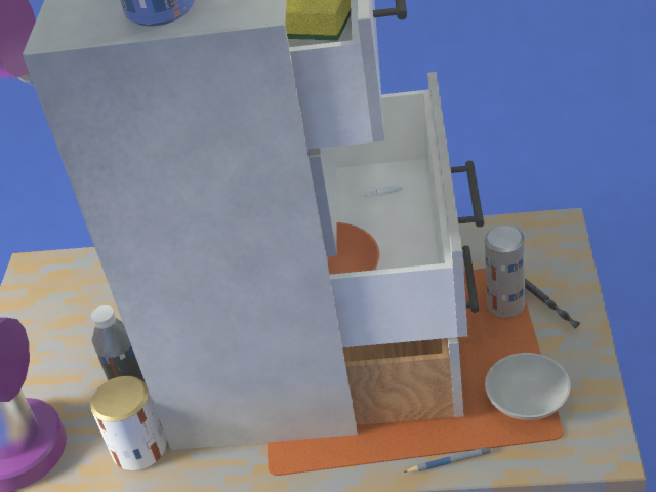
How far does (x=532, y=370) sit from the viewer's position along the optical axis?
1389 mm

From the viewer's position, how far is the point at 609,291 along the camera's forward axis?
2367mm

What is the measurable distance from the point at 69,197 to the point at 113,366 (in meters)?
1.564

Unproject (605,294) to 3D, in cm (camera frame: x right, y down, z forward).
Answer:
(62.5, 11.0, 236.2)

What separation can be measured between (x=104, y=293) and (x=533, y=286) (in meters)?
0.657

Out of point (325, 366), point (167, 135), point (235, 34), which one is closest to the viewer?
point (235, 34)

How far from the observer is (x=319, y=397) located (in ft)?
4.306

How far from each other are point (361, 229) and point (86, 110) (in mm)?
465

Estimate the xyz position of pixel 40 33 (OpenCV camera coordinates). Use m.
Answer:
(-0.277, -0.205, 1.011)

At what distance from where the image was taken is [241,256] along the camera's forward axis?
45.40 inches

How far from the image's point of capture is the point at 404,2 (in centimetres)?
111.3

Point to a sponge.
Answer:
(317, 18)

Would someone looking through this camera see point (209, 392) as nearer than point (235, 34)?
No

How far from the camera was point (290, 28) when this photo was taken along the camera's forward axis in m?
1.218

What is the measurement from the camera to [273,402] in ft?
4.327

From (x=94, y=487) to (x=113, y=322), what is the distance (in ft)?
0.704

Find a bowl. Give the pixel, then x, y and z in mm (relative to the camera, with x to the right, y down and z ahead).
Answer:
[527,385], at (263, 184, 1381)

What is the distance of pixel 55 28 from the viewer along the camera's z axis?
1.015m

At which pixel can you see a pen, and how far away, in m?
[450,459], 1.308 m

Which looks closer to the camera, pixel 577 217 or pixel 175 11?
pixel 175 11

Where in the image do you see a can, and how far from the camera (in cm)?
(129, 422), 130.4 cm
